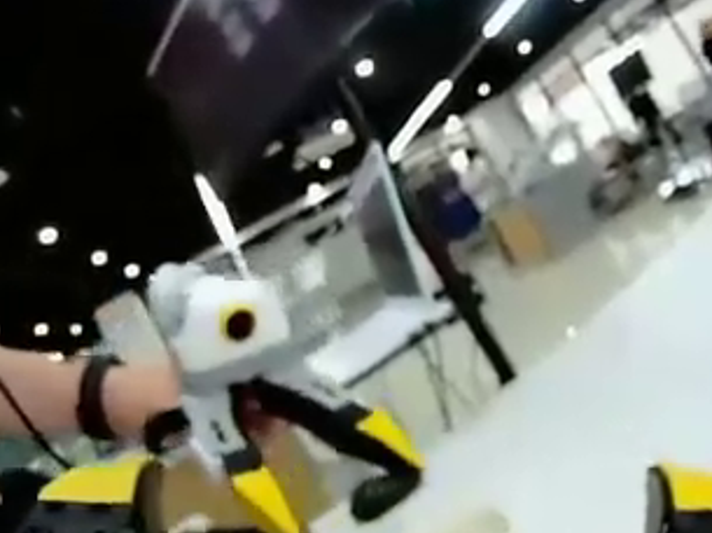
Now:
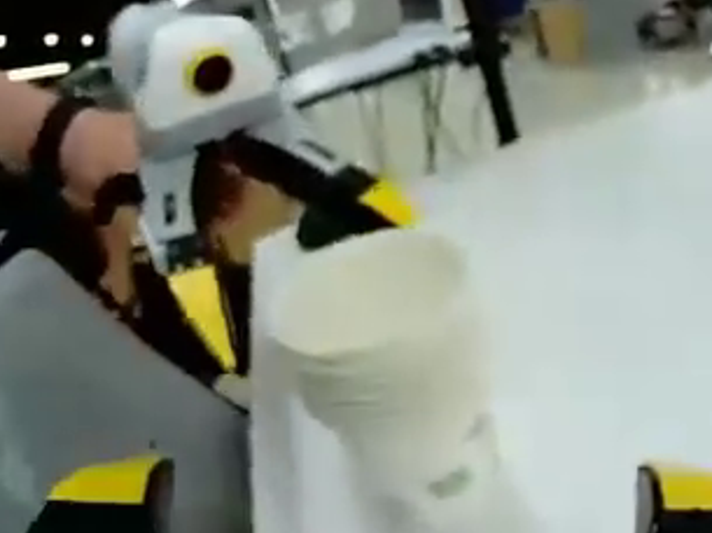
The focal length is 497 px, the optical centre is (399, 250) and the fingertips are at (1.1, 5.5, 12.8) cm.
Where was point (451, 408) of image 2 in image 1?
out of view
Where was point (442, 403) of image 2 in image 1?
out of view
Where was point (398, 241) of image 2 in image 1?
[446, 520]
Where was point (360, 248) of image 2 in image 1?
[415, 526]
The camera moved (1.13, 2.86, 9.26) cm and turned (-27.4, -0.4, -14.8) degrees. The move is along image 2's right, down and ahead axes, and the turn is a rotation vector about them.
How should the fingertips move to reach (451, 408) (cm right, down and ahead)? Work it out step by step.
In image 1: out of view, so can't triangulate
Depth ~ 15.4 cm
Right of the camera ~ 1.7 cm
Down from the camera ~ 5.1 cm
Offset = (right, down, depth) - fingertips = (1.7, 5.1, 15.4) - (1.1, 5.5, 12.8) = (0.6, -0.4, 2.6) cm
Is that point where the fingertips would close? no
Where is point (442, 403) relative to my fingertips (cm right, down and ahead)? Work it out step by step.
In image 1: out of view, so can't triangulate
Depth ~ 15.1 cm
Right of the camera ~ 1.3 cm
Down from the camera ~ 4.8 cm
Offset = (right, down, depth) - fingertips = (1.3, 4.8, 15.1) - (1.1, 5.5, 12.8) = (0.2, -0.7, 2.3) cm
Is that point where the fingertips would close? no
